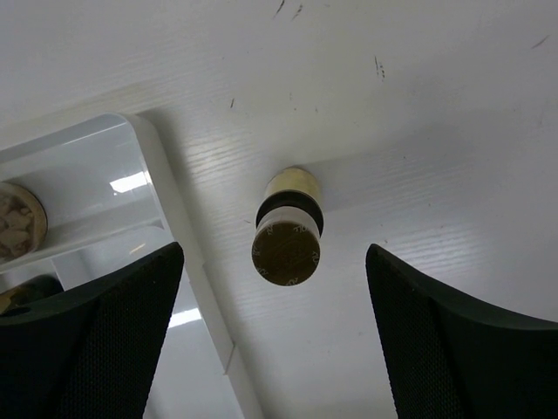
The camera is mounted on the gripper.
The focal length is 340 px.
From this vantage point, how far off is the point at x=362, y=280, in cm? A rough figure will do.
roughly 30 centimetres
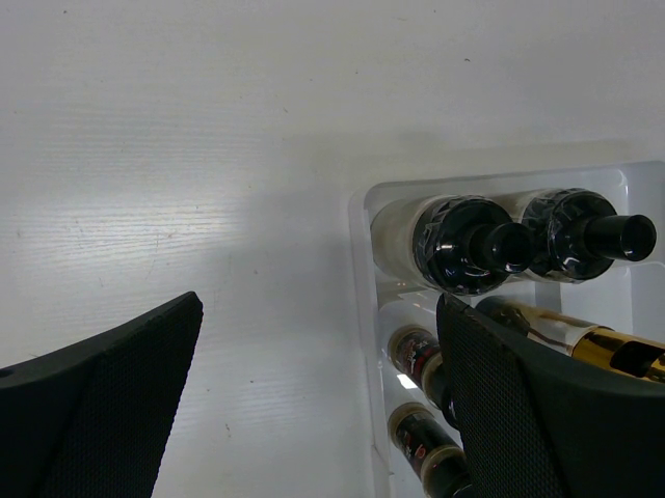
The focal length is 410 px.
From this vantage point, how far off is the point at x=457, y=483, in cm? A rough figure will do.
roughly 24 centimetres
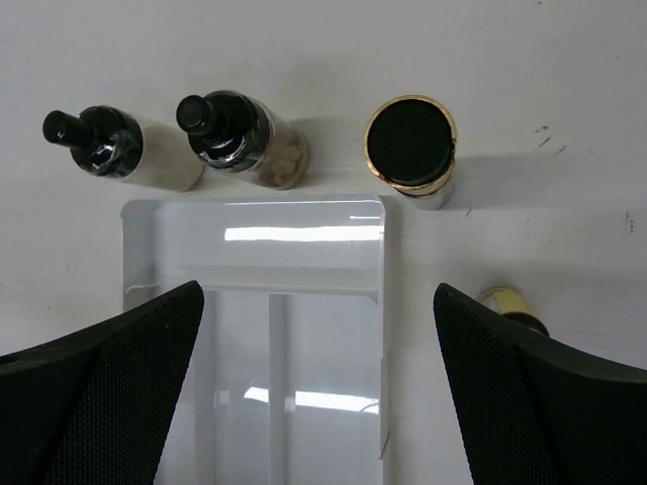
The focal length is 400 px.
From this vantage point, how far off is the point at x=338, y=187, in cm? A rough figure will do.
roughly 37 centimetres
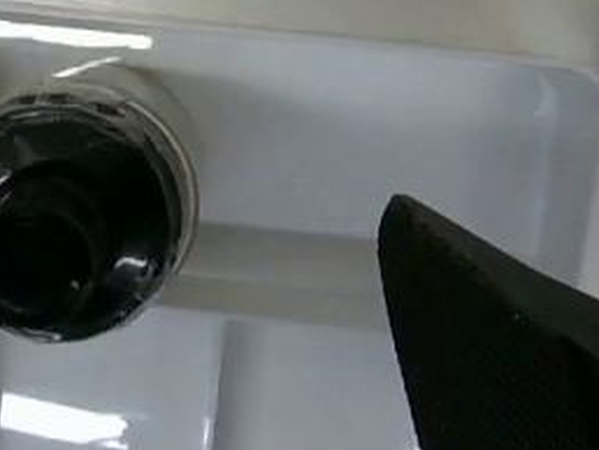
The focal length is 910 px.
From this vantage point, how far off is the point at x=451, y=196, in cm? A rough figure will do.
roughly 32 centimetres
